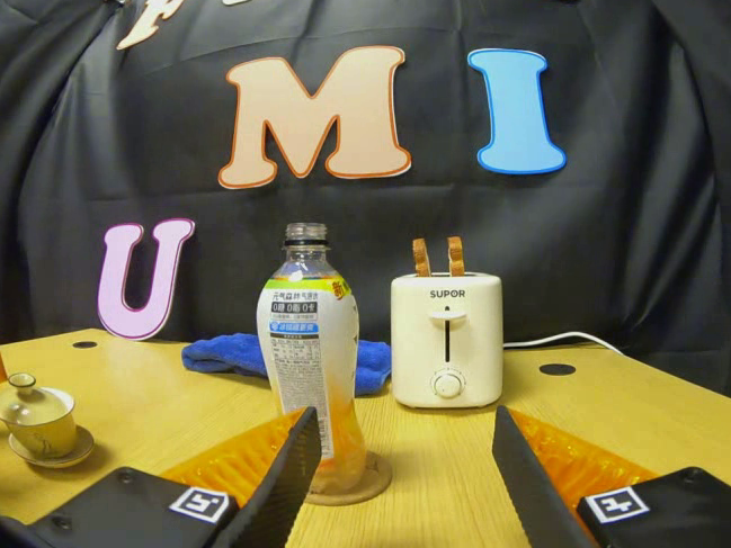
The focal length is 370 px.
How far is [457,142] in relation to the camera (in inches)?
24.91

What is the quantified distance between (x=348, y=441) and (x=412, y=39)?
0.82 meters

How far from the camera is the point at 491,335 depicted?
380 mm

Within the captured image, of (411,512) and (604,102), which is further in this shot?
(604,102)

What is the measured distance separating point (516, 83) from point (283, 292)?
687mm

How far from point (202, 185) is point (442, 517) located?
76.3 cm

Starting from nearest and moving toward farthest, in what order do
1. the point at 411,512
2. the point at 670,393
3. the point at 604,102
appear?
the point at 411,512 < the point at 670,393 < the point at 604,102

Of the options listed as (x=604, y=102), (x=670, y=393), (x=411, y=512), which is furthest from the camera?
(x=604, y=102)

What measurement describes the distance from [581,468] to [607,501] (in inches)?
1.09

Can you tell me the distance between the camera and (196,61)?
2.239 ft

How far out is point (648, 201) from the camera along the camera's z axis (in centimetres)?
55.0

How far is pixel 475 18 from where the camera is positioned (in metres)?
0.61

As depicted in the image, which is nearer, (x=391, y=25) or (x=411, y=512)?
(x=411, y=512)

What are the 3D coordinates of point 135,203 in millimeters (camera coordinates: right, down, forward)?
(-560, -182, 733)

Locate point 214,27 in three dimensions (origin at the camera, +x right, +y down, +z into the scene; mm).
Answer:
(-424, -705, 672)

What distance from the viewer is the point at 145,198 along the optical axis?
72.6 centimetres

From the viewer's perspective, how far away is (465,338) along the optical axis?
0.38 m

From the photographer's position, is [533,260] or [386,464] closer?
[386,464]

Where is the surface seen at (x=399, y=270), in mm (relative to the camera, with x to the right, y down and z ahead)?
(62, -7, 667)

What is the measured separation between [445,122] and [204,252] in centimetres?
57.6

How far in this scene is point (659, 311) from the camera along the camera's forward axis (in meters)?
0.54

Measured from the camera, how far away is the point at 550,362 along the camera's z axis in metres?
0.53

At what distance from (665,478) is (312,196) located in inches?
27.33
